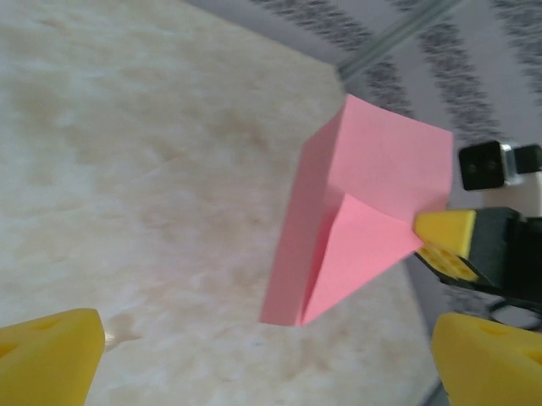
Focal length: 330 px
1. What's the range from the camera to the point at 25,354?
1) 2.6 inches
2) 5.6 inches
1
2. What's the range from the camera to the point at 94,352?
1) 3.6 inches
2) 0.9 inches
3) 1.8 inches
1
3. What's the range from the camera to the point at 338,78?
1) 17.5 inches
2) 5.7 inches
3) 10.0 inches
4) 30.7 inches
4
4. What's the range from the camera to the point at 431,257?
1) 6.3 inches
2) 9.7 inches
2
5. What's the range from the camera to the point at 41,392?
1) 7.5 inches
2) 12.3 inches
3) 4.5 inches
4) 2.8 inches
4
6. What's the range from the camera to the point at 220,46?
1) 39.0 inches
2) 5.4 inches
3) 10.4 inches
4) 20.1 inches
4
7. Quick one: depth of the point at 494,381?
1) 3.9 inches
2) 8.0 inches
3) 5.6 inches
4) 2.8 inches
4
